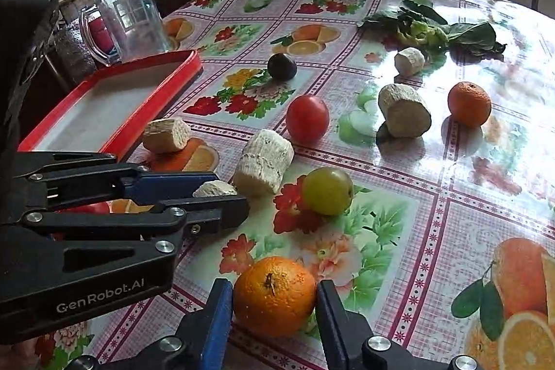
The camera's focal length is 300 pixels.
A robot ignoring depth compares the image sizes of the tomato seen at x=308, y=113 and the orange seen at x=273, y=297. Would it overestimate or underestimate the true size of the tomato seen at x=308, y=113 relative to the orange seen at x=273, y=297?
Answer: underestimate
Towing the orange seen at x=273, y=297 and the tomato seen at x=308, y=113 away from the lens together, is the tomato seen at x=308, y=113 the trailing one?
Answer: no
